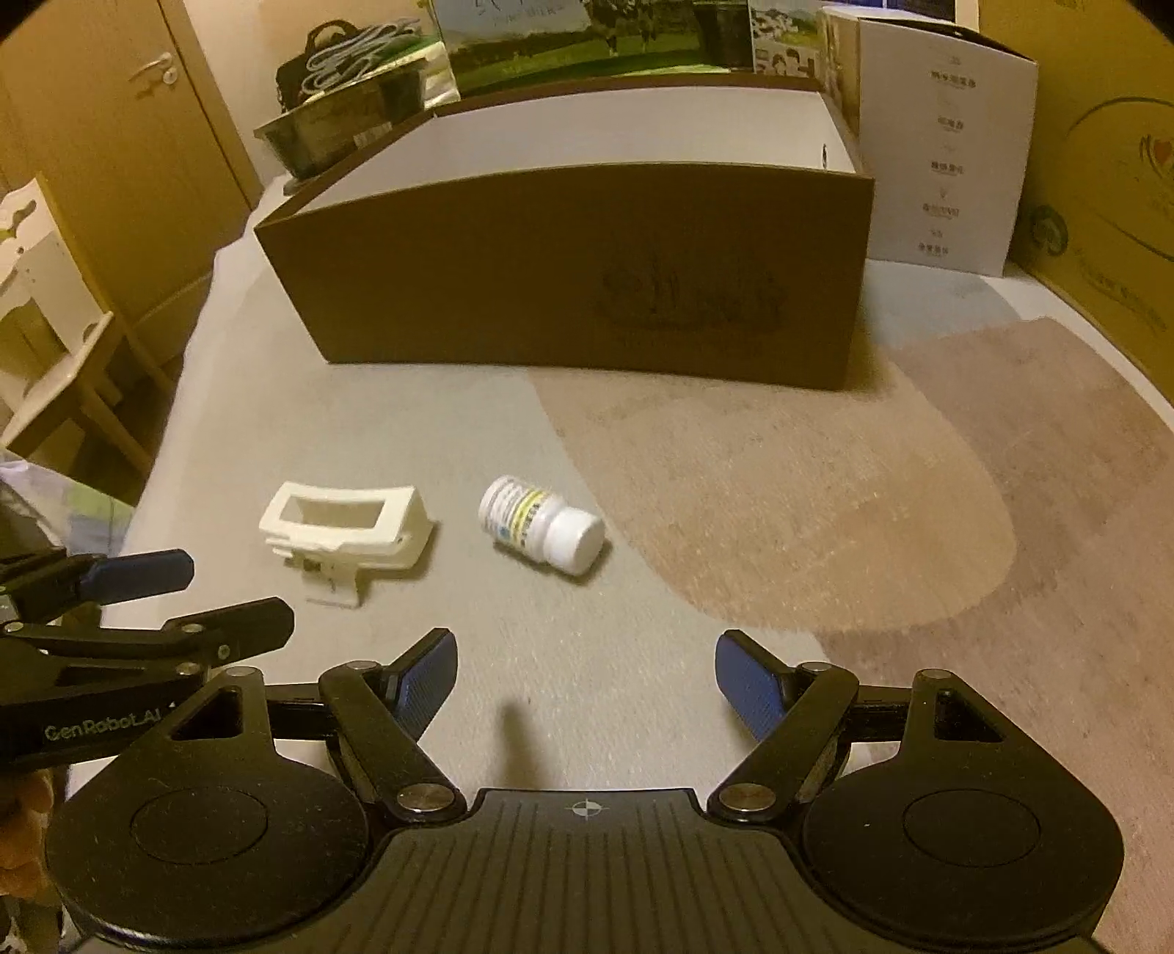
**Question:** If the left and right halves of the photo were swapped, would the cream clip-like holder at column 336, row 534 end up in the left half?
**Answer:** no

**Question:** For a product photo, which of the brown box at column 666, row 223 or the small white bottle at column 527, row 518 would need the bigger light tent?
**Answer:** the brown box

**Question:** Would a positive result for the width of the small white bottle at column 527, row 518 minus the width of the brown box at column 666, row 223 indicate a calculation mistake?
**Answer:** yes

